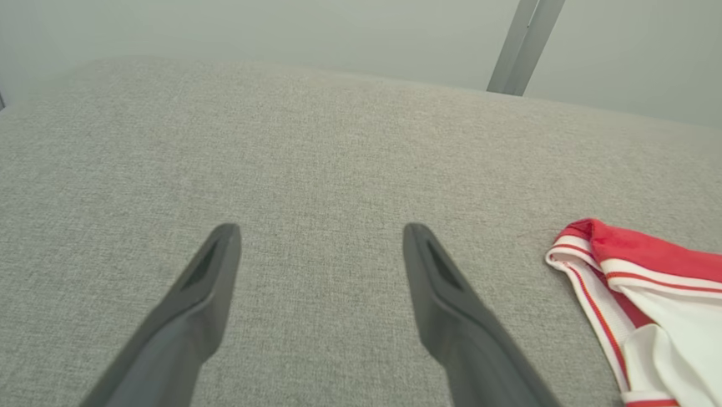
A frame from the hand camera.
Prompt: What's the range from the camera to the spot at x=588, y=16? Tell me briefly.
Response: The spot at x=588, y=16 sits 736 millimetres from the camera.

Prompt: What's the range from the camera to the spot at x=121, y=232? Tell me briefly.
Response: The spot at x=121, y=232 sits 209 millimetres from the camera.

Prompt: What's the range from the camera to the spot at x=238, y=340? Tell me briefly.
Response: The spot at x=238, y=340 sits 178 millimetres from the camera.

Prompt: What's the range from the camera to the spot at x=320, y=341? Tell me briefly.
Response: The spot at x=320, y=341 sits 186 millimetres from the camera.

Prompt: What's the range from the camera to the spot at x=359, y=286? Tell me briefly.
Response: The spot at x=359, y=286 sits 213 millimetres from the camera.

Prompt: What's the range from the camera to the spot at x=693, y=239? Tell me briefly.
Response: The spot at x=693, y=239 sits 294 millimetres from the camera.

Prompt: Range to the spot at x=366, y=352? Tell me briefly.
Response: The distance from the camera to the spot at x=366, y=352 is 187 millimetres.

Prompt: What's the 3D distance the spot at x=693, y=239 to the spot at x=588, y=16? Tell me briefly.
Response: The Euclidean distance from the spot at x=693, y=239 to the spot at x=588, y=16 measures 581 millimetres.

